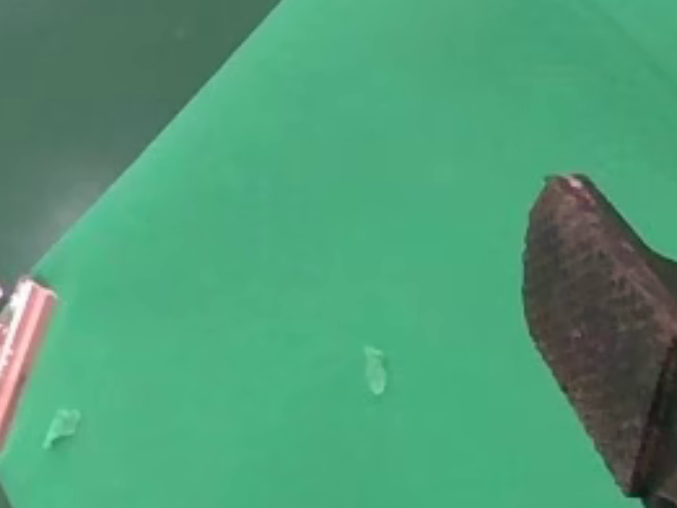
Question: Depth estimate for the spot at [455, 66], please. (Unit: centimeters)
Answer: roughly 36 centimeters

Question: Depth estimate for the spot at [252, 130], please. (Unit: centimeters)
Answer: roughly 39 centimeters

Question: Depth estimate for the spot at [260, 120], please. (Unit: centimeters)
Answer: roughly 39 centimeters

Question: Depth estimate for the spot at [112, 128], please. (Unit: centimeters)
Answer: roughly 42 centimeters

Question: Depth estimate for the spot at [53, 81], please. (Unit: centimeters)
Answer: roughly 44 centimeters

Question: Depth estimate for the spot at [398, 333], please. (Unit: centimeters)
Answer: roughly 37 centimeters

